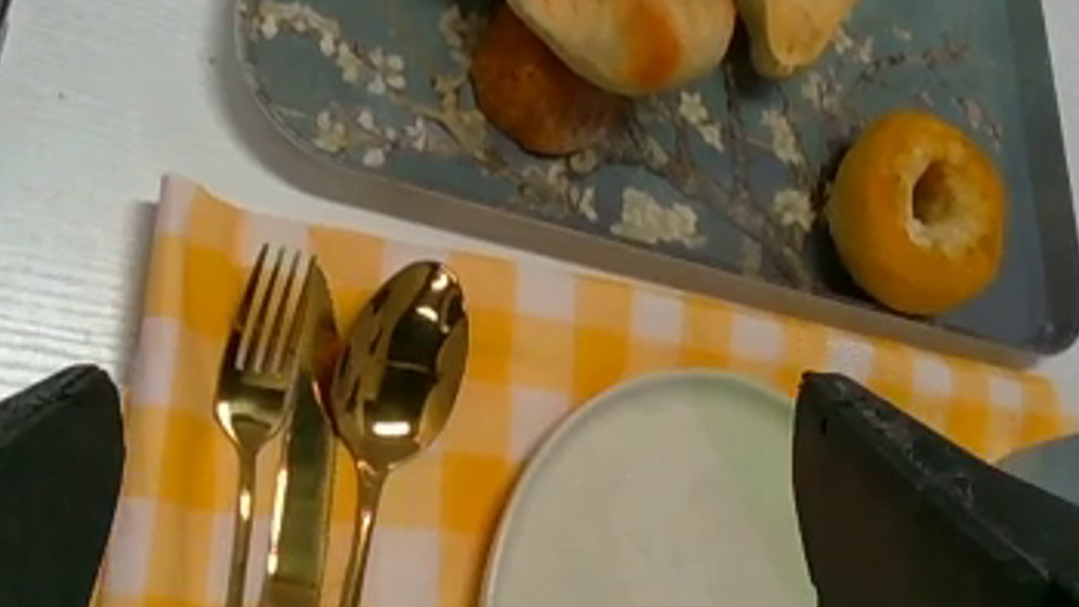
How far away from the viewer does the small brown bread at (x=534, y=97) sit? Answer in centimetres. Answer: 44.9 centimetres
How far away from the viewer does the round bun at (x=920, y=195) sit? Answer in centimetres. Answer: 55.6 centimetres
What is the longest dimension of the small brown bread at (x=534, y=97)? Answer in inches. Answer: 2.3 inches
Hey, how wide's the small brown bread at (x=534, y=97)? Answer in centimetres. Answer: 3.4 centimetres
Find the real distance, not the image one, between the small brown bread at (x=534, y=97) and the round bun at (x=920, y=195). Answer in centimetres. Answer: 21.2 centimetres
